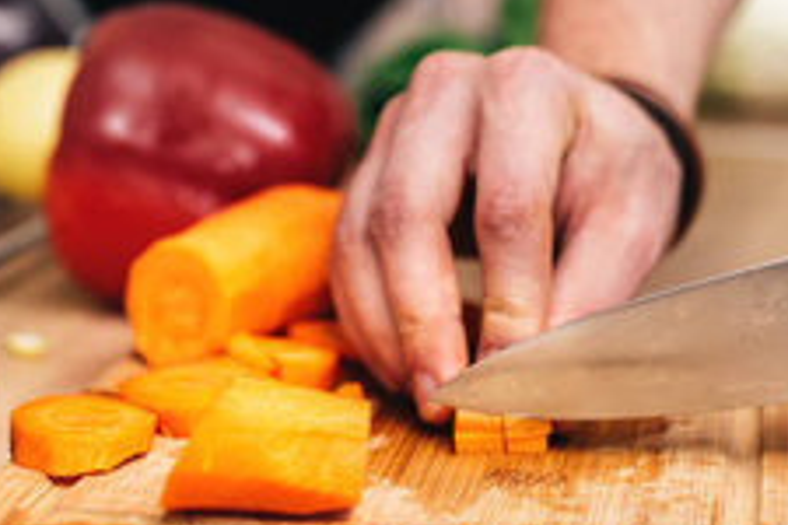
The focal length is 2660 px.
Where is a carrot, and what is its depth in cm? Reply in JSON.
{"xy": [232, 274], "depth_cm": 81.5}
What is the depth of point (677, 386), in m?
0.749
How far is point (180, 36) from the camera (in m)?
0.910
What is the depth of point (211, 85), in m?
0.901
